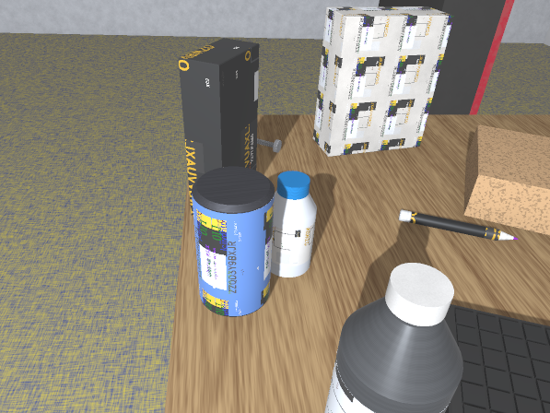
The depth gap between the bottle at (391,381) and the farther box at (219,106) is 208 mm.
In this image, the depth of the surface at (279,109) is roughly 2470 mm.
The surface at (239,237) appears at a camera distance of 332 mm.
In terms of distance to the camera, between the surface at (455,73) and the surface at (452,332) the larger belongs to the surface at (455,73).
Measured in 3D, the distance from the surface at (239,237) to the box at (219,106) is 150 mm.
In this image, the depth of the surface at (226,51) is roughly 432 mm.
